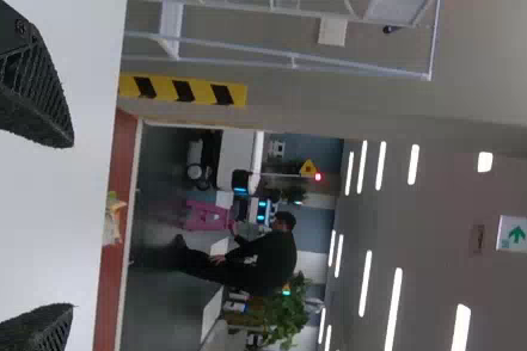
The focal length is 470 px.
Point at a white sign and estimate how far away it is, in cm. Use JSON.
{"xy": [515, 238], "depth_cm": 299.6}
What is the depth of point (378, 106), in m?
2.13
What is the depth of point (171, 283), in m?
4.74
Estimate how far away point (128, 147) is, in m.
3.05
